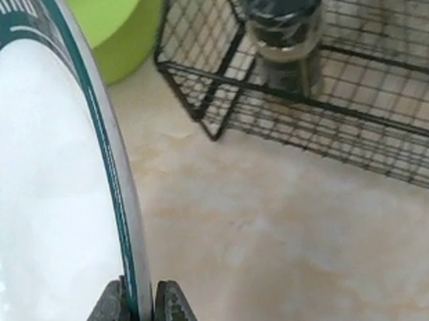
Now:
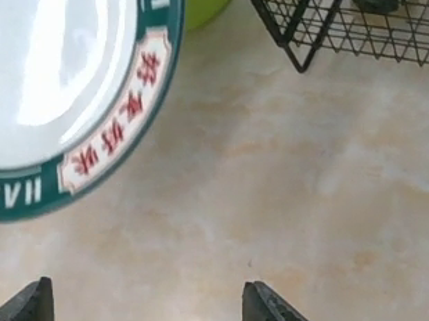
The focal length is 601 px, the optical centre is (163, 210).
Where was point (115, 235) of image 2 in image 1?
hidden
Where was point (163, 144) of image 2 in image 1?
hidden
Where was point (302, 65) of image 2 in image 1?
[214, 135]
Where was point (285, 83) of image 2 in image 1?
[198, 149]
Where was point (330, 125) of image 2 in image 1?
[239, 196]
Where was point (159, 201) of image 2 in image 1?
hidden
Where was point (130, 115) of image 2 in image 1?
hidden
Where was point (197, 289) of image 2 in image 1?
out of view
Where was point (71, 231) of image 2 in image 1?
out of view
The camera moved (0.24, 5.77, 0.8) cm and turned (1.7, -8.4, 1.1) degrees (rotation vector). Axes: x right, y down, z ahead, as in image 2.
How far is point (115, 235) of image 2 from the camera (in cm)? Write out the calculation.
Same point in image 1: hidden, so can't triangulate
Depth by eye ≈ 45.8 cm
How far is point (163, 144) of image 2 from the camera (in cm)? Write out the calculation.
Same point in image 1: hidden, so can't triangulate
Depth by eye ≈ 46.4 cm
